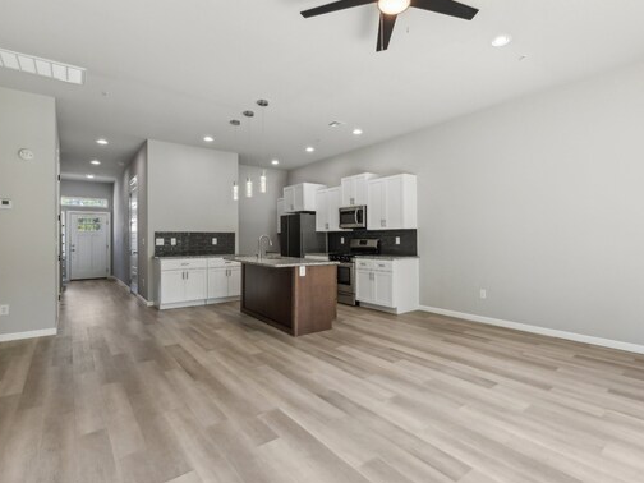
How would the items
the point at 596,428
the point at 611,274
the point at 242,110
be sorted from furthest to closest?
the point at 242,110 > the point at 611,274 > the point at 596,428

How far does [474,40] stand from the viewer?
9.75ft

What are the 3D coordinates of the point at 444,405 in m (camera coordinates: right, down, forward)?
(0.88, 1.18, 2.27)

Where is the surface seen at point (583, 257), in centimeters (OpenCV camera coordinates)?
(299, 18, 352)

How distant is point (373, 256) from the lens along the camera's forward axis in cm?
572

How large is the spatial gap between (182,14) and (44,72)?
80.7 inches

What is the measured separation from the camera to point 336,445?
1882 mm

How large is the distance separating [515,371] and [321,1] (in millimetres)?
3508

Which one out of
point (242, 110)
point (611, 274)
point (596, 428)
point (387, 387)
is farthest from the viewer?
point (242, 110)

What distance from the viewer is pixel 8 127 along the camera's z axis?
4301mm

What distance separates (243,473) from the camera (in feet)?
5.50

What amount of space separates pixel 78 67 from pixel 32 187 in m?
1.71

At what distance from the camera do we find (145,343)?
397 cm

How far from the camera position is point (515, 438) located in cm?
184

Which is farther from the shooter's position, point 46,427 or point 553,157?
point 553,157

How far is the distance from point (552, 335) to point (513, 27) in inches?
132

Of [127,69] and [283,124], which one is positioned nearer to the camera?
[127,69]

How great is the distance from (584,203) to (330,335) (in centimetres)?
333

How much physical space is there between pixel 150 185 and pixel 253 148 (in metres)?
1.98

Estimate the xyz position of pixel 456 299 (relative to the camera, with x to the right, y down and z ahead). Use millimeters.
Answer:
(2072, 891, 4851)

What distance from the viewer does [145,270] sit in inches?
254

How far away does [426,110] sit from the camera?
464 centimetres

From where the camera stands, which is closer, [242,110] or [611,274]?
[611,274]
